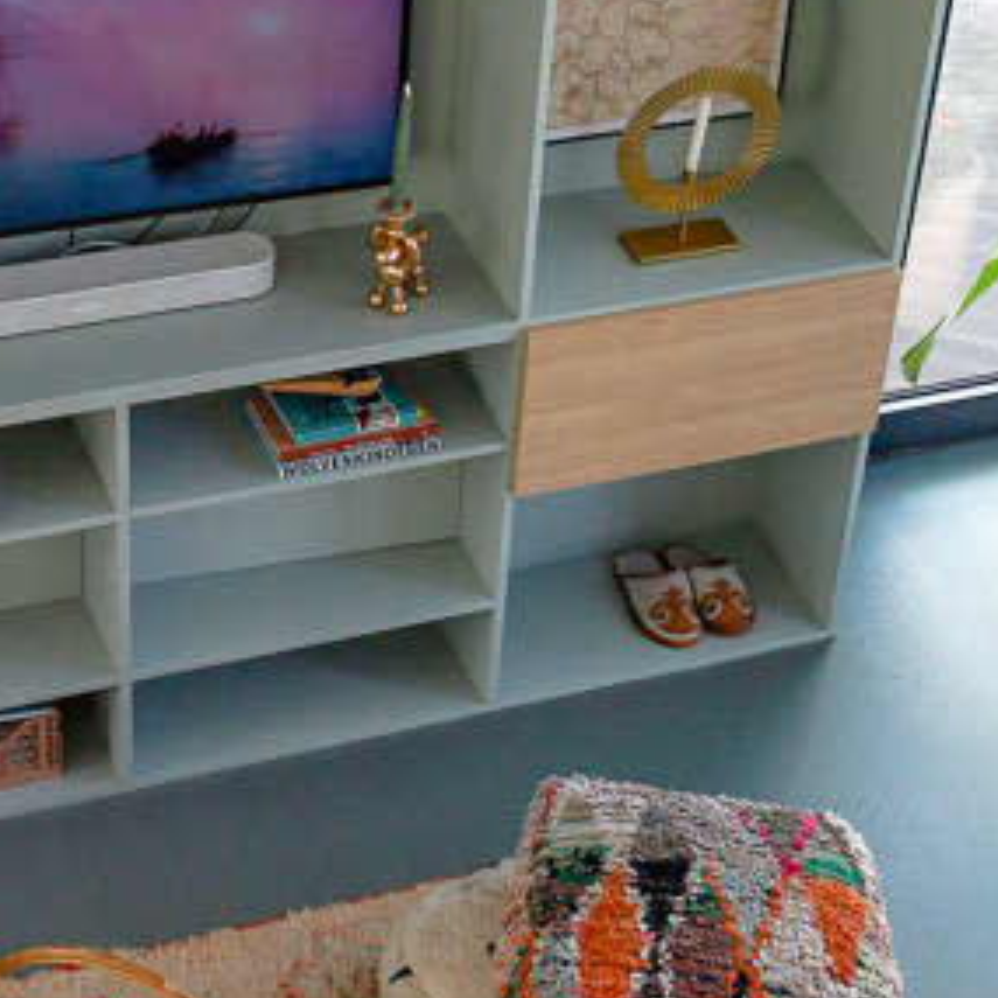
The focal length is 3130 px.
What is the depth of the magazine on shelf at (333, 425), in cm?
487.9
